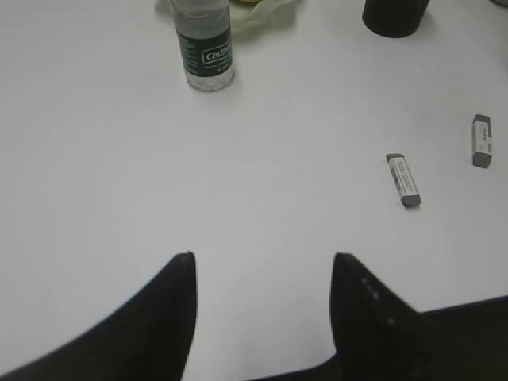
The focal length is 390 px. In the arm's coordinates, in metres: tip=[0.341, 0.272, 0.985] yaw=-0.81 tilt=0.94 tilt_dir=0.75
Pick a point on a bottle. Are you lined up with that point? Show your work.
Bottle: at (205, 44)
Where the gripper would land if lowered vertically: (250, 376)
Offset right in the picture ≈ -0.054 m
Offset up in the picture ≈ 0.300 m
Picture right, in the arm's axes = (cos(yaw), sin(yaw)) = (cos(-0.81), sin(-0.81)) = (0.689, -0.724)
Picture up, in the arm's axes = (-sin(yaw), cos(yaw)) = (0.724, 0.689)
Move = offset right × picture right + offset up × picture up = -0.054 × (0.689, -0.724) + 0.300 × (0.724, 0.689) = (0.180, 0.246) m
Target = tip + move = (0.341, 0.272) + (0.180, 0.246) = (0.521, 0.518) m
Distance to move = √(0.180² + 0.246²) = 0.305 m
Lined up (within 0.02 m)? 0.305 ≥ 0.02, so no
